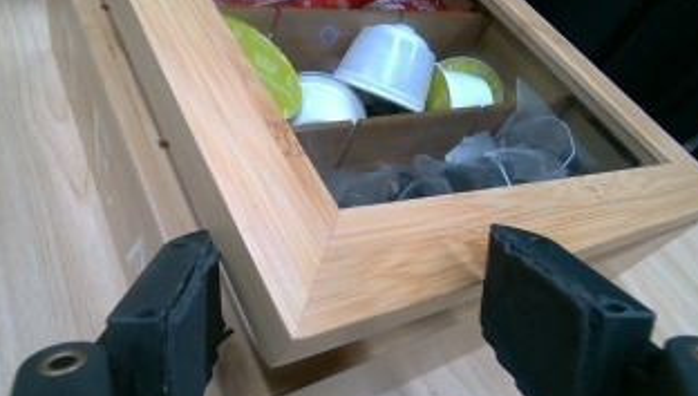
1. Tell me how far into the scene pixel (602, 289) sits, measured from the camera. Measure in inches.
3.0 inches
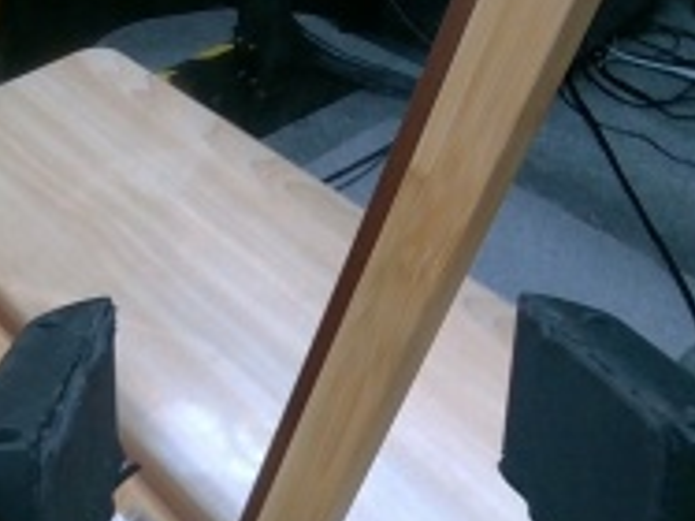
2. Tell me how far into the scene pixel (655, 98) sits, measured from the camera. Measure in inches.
69.9 inches
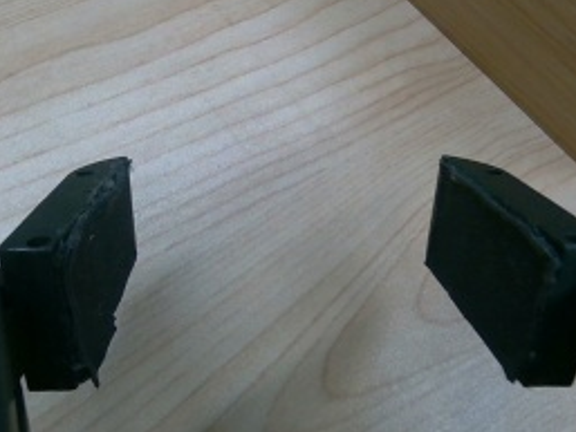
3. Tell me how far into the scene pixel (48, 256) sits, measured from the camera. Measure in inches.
2.6 inches
